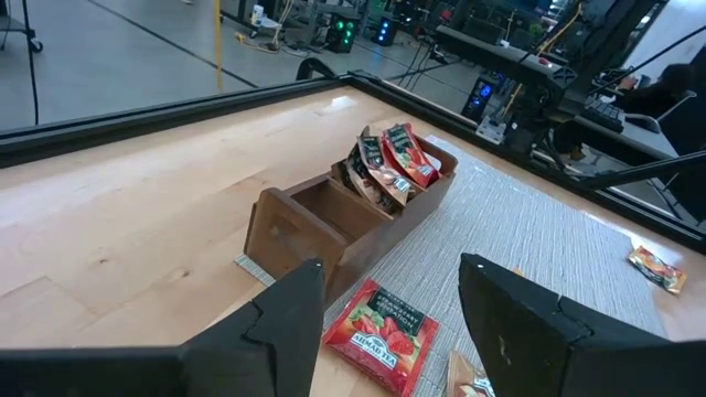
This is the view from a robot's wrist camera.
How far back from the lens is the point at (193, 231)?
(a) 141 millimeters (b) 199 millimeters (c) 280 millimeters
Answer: c
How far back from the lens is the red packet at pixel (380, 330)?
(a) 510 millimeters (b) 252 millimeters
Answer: b
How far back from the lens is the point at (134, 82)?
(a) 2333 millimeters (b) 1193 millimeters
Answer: a
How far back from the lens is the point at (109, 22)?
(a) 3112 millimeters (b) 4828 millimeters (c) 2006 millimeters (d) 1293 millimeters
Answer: a
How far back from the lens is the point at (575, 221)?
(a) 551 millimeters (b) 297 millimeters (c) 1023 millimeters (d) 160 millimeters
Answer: a
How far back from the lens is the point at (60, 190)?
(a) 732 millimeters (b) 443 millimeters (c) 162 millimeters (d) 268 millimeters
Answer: d
